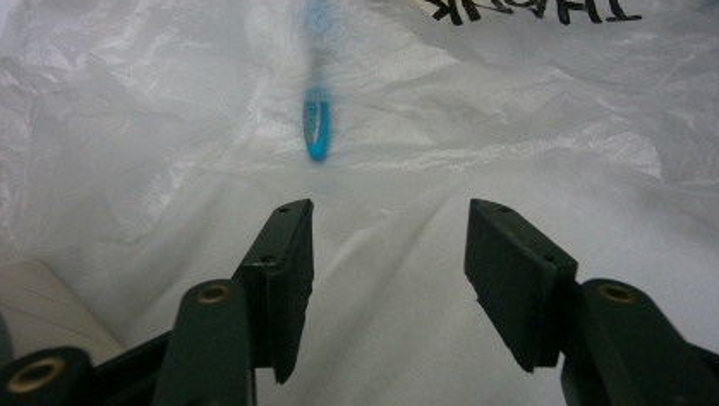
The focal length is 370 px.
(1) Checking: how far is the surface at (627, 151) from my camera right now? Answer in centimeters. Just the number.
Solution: 17.9
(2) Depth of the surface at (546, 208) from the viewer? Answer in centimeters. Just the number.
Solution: 16.6
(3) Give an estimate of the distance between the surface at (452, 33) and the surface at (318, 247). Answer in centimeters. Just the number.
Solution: 15.2
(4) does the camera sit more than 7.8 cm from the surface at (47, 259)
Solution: Yes.
